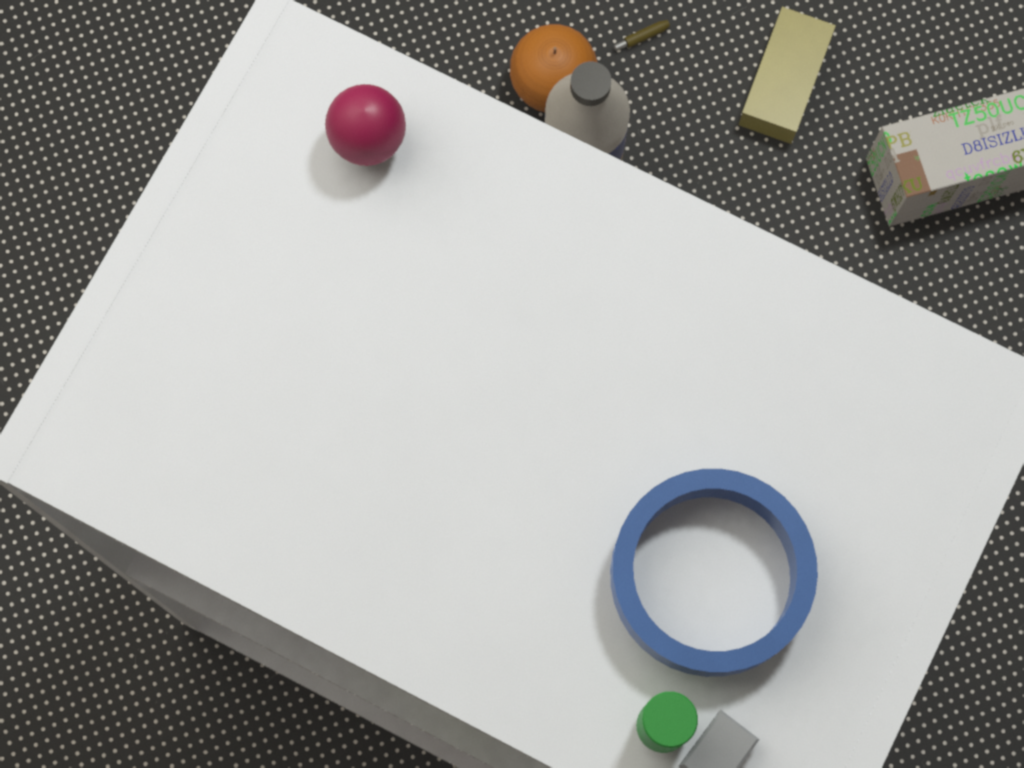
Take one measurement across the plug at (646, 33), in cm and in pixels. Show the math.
Physical size ≈ 5.1 cm
Edges: (614, 48), (668, 23)
Size in the image = √((668 − 614)² + (48 − 23)²) = 60 px
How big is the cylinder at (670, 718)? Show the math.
Physical size ≈ 2.9 cm
Edges: (644, 744), (689, 700)
Size in the image = √((689 − 644)² + (744 − 700)²) = 63 px
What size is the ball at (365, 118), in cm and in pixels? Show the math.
Physical size ≈ 3.9 cm
Edges: (365, 84), (365, 165)
Size in the image = 165 − 84 = 81 px
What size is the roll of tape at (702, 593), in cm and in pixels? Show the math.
Physical size ≈ 9.7 cm
Edges: (667, 665), (760, 480)
Size in the image = √((760 − 667)² + (665 − 480)²) = 207 px
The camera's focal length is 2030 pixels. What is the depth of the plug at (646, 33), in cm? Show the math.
Distance = focal length × physical size / size in the image = 2030 × 5.1 / 60 = 172.6 cm
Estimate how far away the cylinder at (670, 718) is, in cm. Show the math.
Distance = focal length × physical size / size in the image = 2030 × 2.9 / 63 = 93.4 cm
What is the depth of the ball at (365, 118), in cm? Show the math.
Distance = focal length × physical size / size in the image = 2030 × 3.9 / 81 = 97.7 cm
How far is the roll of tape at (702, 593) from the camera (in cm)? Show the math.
Distance = focal length × physical size / size in the image = 2030 × 9.7 / 207 = 95.1 cm
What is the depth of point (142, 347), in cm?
98.9
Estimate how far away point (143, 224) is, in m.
1.00
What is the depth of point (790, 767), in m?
0.94
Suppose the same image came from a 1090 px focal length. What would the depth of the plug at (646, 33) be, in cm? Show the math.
Distance = focal length × physical size / size in the image = 1090 × 5.1 / 60 = 92.7 cm
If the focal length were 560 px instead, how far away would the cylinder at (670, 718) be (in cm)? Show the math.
Distance = focal length × physical size / size in the image = 560 × 2.9 / 63 = 25.8 cm
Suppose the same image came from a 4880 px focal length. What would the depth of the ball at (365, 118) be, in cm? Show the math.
Distance = focal length × physical size / size in the image = 4880 × 3.9 / 81 = 235.0 cm
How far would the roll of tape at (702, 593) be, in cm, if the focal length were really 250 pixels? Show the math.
Distance = focal length × physical size / size in the image = 250 × 9.7 / 207 = 11.7 cm
